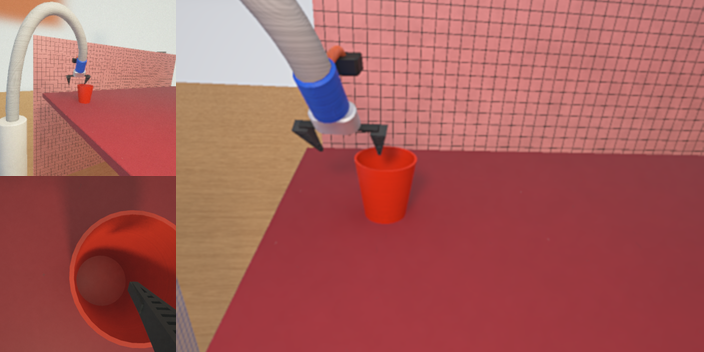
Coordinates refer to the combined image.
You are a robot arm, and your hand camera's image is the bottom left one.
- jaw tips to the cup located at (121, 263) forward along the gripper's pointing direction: 0.095 m
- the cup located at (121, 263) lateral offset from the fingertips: right: 0.067 m
